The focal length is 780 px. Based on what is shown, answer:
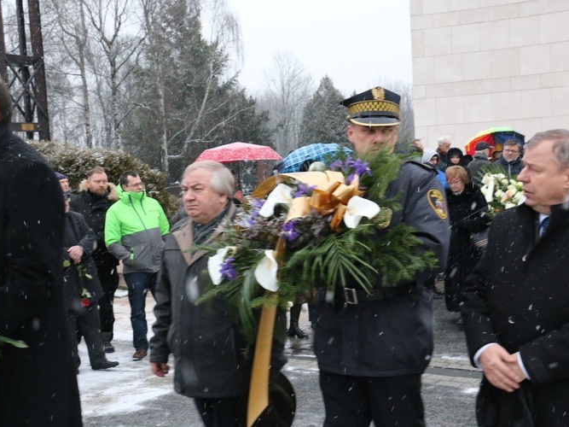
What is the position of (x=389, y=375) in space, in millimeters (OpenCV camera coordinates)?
(473, 728, 3529)

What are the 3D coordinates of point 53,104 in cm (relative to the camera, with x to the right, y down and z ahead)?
(-1331, -626, 4506)

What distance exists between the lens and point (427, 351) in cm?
361

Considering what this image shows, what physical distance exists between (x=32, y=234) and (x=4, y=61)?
17193mm

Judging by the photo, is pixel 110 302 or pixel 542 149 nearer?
pixel 542 149

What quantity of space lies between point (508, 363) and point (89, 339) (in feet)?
18.7

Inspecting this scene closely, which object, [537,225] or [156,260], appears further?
[156,260]

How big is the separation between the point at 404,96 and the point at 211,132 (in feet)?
142

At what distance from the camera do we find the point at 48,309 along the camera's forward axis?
9.72 ft

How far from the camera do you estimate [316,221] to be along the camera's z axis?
344 centimetres

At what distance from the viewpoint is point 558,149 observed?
3.27m

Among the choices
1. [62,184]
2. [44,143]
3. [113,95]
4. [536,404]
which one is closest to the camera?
[536,404]

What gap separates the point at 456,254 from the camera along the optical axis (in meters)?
9.76

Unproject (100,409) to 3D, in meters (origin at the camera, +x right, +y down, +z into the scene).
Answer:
(-1.54, 1.63, 6.52)

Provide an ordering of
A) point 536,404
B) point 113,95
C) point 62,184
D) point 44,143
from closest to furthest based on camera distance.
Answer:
point 536,404 < point 62,184 < point 44,143 < point 113,95

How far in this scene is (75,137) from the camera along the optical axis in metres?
53.3

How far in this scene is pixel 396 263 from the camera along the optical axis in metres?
3.38

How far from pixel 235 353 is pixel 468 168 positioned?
7.94 m

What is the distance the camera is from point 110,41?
110 ft

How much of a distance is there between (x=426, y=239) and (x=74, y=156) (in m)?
12.0

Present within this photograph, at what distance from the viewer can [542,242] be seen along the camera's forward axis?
3251 mm

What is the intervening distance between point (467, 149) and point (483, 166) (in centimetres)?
903

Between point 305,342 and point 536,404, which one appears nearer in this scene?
point 536,404
